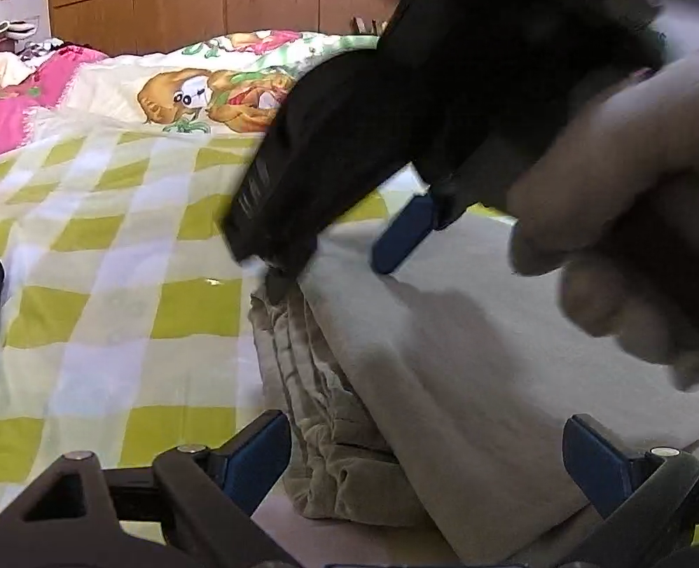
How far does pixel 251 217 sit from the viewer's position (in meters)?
0.165

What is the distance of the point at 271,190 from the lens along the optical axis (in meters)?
0.155

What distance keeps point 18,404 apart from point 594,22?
0.305 meters

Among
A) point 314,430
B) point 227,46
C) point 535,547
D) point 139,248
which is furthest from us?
point 227,46

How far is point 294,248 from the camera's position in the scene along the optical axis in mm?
183

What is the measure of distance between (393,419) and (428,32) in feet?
0.419

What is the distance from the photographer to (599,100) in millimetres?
108

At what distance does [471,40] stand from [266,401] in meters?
0.183

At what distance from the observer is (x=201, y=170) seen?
457mm

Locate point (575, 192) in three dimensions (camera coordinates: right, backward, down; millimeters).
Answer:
(50, -109, -21)

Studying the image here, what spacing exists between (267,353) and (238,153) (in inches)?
12.41

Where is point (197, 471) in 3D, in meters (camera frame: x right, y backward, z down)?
(-0.029, -0.090, 0.034)

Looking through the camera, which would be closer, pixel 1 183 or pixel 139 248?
pixel 139 248

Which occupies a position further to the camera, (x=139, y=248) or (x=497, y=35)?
(x=139, y=248)

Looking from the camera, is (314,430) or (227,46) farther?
(227,46)

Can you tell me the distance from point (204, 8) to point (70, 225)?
1981mm

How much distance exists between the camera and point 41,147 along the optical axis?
0.580 metres

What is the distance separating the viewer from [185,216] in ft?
1.314

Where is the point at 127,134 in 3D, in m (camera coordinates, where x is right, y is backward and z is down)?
(-0.268, -0.566, -0.176)

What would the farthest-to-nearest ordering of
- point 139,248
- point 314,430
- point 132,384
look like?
point 139,248
point 132,384
point 314,430

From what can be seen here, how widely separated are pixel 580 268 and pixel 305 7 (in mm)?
2277

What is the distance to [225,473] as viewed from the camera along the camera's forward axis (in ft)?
0.335

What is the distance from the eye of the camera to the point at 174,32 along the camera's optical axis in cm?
200.8
